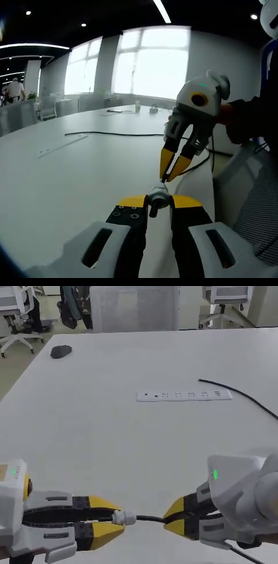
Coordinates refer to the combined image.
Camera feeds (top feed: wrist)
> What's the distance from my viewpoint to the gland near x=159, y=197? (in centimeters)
10.7 centimeters
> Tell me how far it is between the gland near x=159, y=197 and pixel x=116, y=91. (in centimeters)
311.3 centimeters
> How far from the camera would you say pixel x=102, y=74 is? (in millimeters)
2908 millimeters
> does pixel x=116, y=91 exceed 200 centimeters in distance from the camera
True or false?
true
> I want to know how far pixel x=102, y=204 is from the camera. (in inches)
9.0 inches
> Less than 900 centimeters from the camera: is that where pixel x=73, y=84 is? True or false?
true
